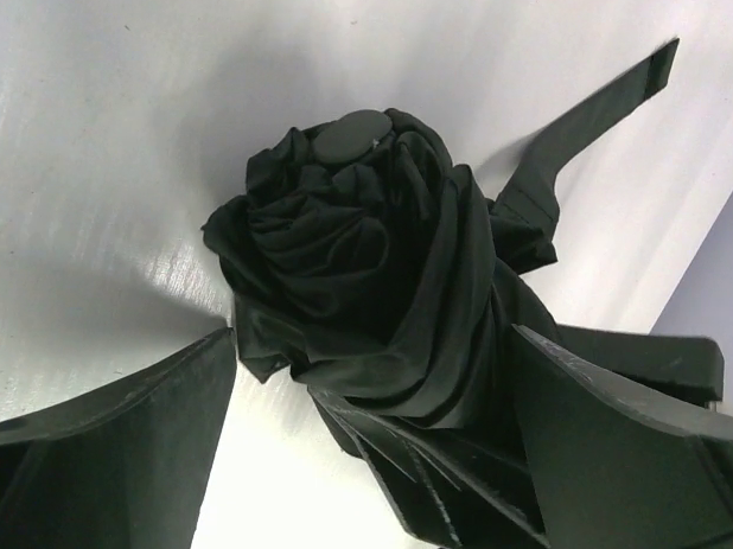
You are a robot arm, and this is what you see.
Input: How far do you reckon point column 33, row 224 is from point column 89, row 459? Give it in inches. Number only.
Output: 2.2
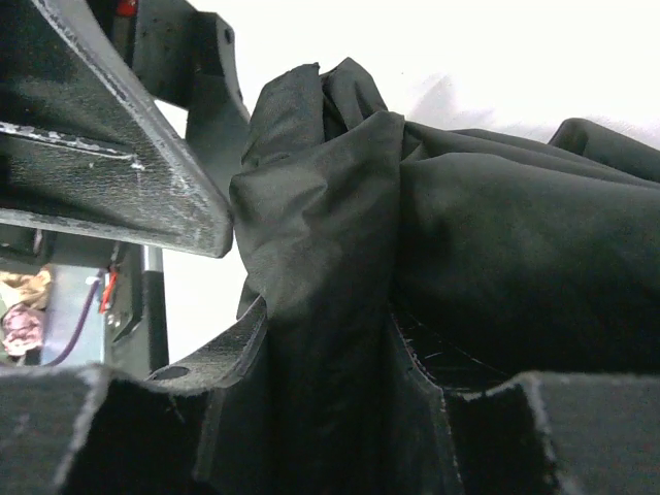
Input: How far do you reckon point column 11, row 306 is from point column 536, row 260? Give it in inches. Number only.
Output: 33.8
